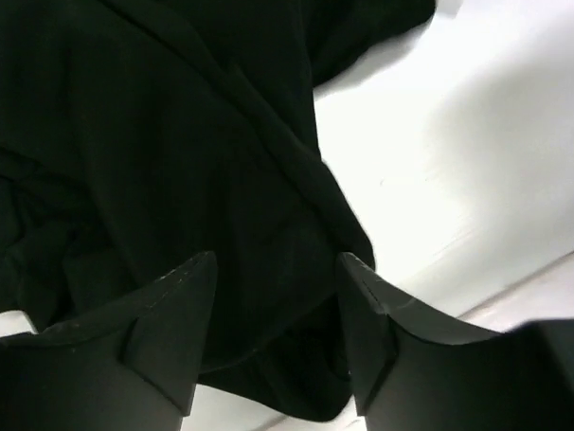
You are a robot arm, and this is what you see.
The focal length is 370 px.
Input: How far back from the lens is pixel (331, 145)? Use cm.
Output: 25.5 cm
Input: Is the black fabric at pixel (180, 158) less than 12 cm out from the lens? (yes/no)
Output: no
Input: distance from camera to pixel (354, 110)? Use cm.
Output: 25.3 cm
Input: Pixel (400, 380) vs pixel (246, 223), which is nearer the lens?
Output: pixel (400, 380)
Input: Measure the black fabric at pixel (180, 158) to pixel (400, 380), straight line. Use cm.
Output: 14.7 cm
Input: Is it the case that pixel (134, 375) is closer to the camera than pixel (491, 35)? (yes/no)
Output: yes
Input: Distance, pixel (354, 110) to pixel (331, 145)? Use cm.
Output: 2.9 cm
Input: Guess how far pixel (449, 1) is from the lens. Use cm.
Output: 24.6 cm
